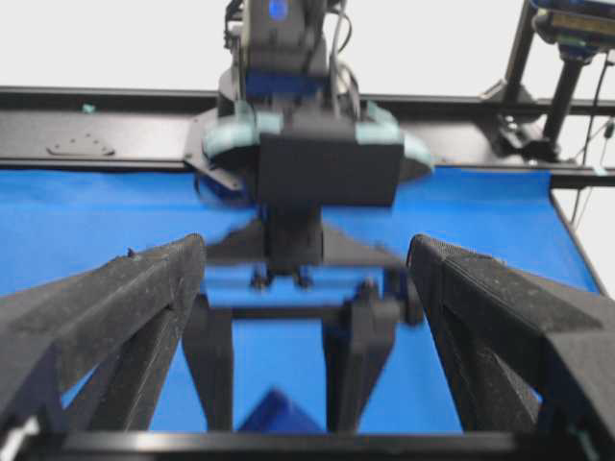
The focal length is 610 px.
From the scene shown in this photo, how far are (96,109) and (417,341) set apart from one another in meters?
0.520

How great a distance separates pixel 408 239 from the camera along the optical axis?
24.21 inches

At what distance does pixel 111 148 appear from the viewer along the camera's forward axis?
0.722 metres

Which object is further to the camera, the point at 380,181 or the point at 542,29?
the point at 542,29

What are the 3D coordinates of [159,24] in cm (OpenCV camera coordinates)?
(-18.9, -27.5, 83.2)

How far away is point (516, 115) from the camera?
824 mm

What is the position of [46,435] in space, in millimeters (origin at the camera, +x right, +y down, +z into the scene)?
(-36, 30, 88)

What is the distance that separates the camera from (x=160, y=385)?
0.138 metres

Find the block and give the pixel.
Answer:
(278, 419)

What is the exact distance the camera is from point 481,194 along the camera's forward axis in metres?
0.669

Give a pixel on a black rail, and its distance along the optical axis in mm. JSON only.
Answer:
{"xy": [116, 101], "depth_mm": 802}

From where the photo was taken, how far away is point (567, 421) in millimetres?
86

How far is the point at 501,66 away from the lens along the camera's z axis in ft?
2.847

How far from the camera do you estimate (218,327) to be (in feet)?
0.874

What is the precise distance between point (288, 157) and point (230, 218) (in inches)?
14.84

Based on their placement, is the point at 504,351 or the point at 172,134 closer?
the point at 504,351

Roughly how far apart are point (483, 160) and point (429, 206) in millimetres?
128

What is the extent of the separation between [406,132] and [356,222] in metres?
0.203

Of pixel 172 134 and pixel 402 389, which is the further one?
pixel 172 134
